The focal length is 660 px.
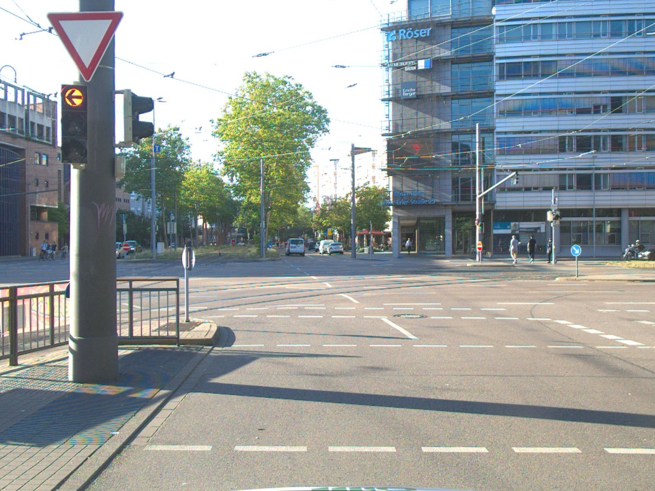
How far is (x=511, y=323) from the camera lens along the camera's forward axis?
1309 centimetres

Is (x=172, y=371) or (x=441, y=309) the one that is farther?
(x=441, y=309)

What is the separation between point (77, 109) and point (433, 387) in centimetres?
480

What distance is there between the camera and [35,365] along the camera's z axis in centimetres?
840

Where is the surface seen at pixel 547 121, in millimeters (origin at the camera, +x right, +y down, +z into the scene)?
(19895, -10677, 59678)

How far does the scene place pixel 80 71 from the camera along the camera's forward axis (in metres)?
7.24

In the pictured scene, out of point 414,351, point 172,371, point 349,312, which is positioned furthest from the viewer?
point 349,312

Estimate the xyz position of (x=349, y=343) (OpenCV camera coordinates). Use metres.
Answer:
(0.34, 1.44, 10.18)

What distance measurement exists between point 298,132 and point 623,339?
189 feet

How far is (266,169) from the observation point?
75570 millimetres

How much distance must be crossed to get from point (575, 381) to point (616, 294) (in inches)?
514

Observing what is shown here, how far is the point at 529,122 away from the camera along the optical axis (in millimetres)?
59930

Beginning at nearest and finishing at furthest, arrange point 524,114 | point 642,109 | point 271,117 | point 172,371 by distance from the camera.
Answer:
1. point 172,371
2. point 642,109
3. point 524,114
4. point 271,117

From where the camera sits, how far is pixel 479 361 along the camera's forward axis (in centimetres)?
872

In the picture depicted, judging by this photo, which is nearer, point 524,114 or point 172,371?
point 172,371

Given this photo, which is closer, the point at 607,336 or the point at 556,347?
the point at 556,347

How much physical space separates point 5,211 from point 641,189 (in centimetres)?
6586

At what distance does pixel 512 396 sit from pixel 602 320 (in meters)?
7.69

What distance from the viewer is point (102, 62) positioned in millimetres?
7272

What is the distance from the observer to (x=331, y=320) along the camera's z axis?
13196mm

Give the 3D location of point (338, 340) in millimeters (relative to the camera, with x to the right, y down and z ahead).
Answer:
(176, 1444, 10522)

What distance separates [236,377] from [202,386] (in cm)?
52

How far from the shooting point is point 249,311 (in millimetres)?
15041
